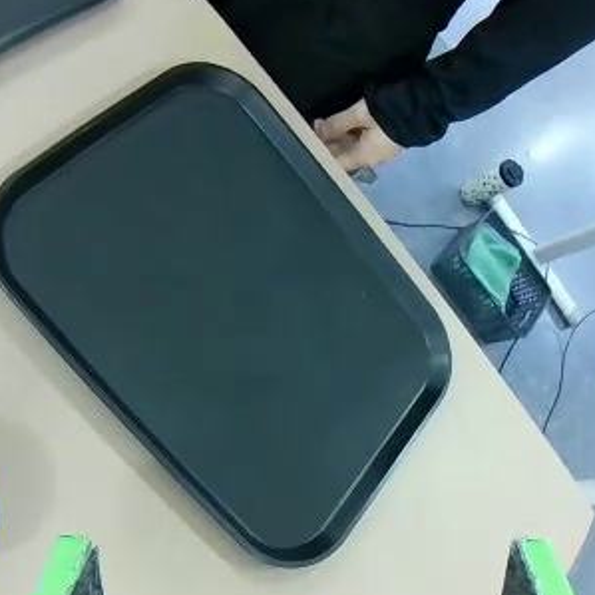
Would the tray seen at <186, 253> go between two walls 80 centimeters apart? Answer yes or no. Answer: yes
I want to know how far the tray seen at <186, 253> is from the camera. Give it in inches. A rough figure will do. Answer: ~20 inches
